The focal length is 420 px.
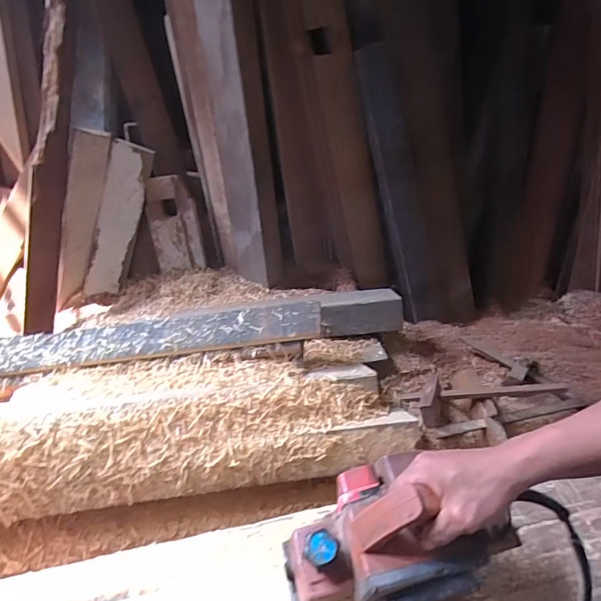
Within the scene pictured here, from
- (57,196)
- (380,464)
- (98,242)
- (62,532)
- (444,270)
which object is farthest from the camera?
(444,270)

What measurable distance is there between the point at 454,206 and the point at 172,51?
938 mm

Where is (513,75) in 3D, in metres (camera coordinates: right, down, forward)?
(0.584, -0.617, 1.155)

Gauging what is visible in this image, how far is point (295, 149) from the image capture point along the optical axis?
3.471 ft

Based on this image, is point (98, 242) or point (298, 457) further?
point (98, 242)

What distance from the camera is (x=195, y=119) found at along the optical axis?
1119mm

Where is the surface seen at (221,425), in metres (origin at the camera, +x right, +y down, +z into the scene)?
(-0.135, 0.215, 0.723)

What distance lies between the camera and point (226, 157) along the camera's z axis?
1.088 metres

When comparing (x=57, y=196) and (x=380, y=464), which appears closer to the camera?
(x=380, y=464)

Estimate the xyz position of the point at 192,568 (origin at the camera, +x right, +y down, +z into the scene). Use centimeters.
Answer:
(-14.0, 34.6, 54.5)

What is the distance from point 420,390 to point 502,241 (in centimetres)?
77.8

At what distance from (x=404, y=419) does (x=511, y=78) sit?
0.996m

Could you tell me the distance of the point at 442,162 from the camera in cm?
128.1

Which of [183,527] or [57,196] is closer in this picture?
[183,527]

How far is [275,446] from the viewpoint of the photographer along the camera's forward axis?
71.4 cm

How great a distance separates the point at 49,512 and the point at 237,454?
0.307m

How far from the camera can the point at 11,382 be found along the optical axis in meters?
0.898

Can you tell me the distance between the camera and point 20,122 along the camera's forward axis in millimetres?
1065

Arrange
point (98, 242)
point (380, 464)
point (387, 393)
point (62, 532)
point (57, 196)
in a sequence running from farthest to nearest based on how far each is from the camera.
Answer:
point (98, 242)
point (57, 196)
point (387, 393)
point (62, 532)
point (380, 464)

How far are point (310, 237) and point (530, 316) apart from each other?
0.758 meters

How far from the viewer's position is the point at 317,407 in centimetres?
76.3

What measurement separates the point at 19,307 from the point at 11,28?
71.2 centimetres

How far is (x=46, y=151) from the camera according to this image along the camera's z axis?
0.994 metres
